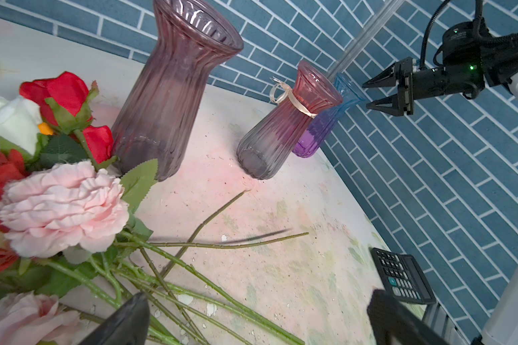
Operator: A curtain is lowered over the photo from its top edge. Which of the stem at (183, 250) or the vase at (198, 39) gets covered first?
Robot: the vase
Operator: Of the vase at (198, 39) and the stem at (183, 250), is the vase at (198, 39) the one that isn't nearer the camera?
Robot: no
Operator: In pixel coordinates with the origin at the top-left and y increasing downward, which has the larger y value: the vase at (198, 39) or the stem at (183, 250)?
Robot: the stem
